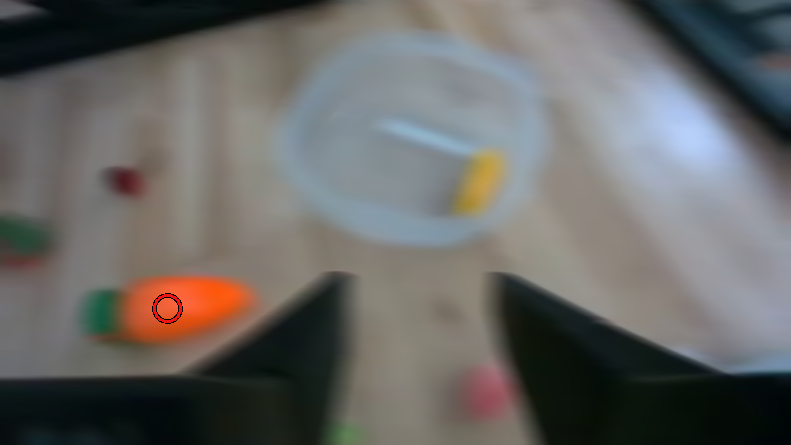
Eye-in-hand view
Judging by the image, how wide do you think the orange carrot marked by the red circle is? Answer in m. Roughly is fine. It's about 0.04 m across.
